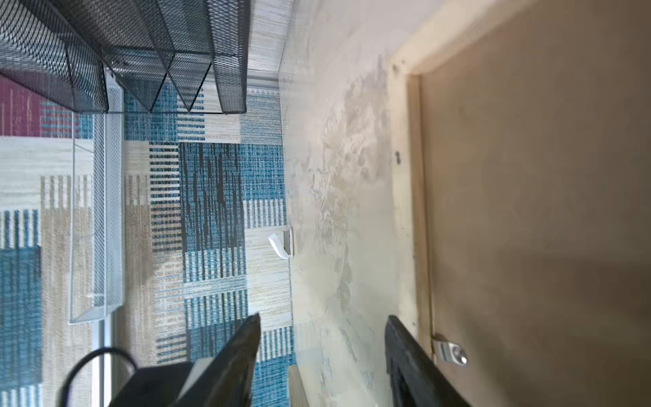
Can you tell how far the spot at pixel 489,42 is from the camera? -> Roughly 0.086m
How much farther off is the spot at pixel 240,274 than the spot at pixel 543,224? -> Roughly 0.515m
Determine the additional camera distance of the spot at pixel 82,171 over the spot at pixel 509,121. -> Roughly 0.418m
farther from camera: the spot at pixel 584,306 or the spot at pixel 119,225? -> The spot at pixel 119,225
Tell me how far it is between the spot at pixel 82,171 and the spot at pixel 240,274. -> Roughly 0.406m
Give an estimate of the distance between the spot at pixel 543,224 and the spot at pixel 119,225. -> Roughly 0.653m
